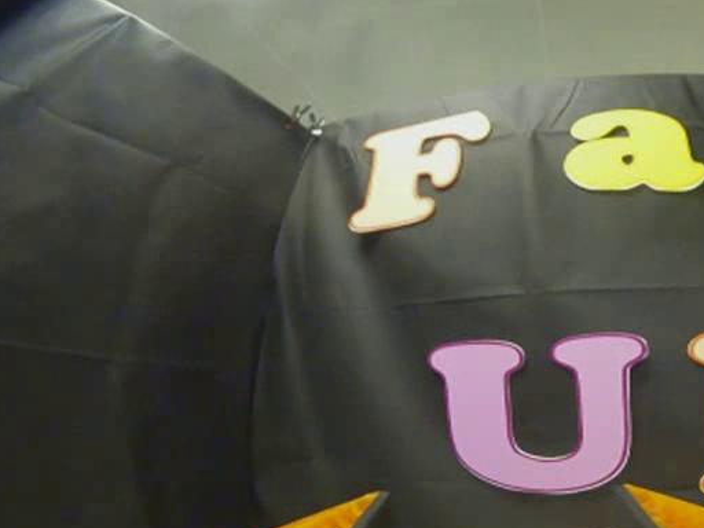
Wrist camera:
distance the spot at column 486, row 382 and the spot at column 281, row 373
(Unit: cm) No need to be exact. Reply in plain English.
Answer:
I'd say 38 cm.
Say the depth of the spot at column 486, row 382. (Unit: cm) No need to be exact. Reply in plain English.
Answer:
56 cm from the camera.
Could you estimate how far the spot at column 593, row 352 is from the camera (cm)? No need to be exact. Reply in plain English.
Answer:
Roughly 48 cm.
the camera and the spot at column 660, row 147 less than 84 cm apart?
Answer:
yes
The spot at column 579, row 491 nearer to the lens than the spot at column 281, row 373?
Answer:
yes
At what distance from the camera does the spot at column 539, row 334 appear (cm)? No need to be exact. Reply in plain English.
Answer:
The camera is 54 cm from the spot at column 539, row 334.
